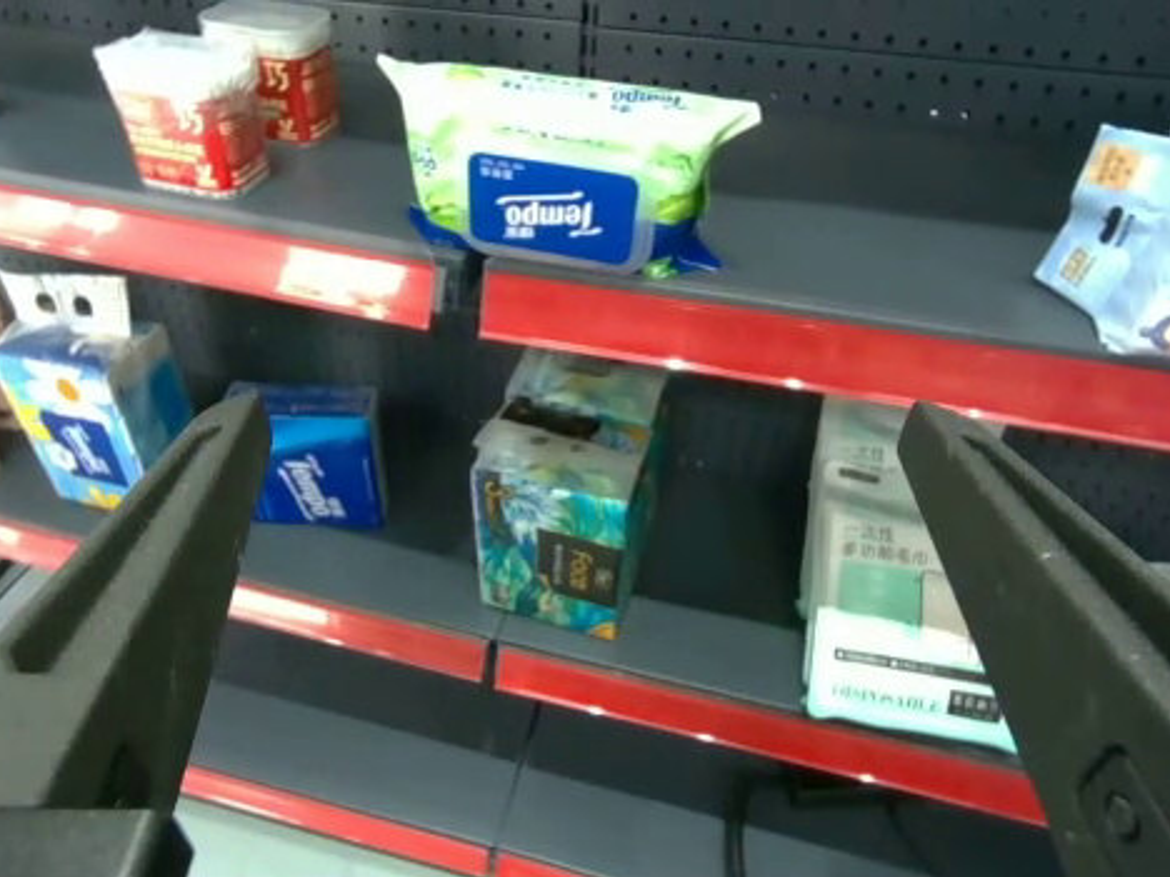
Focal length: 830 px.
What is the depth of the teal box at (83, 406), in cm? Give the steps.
Actual span ~ 16.2 cm
Opposite edges: (27, 433), (174, 363)
Apparent span = sqrt((174 - 27)**2 + (433 - 363)**2) = 163 px
Depth = focal length * actual span / apparent span = 830 * 16.2 / 163 = 82.5 cm
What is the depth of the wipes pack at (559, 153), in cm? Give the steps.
Actual span ~ 9.6 cm
Opposite edges: (547, 260), (569, 79)
Apparent span = sqrt((569 - 547)**2 + (260 - 79)**2) = 182 px
Depth = focal length * actual span / apparent span = 830 * 9.6 / 182 = 43.8 cm
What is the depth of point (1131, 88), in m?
0.59
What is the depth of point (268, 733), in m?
1.07
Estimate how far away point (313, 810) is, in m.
1.02
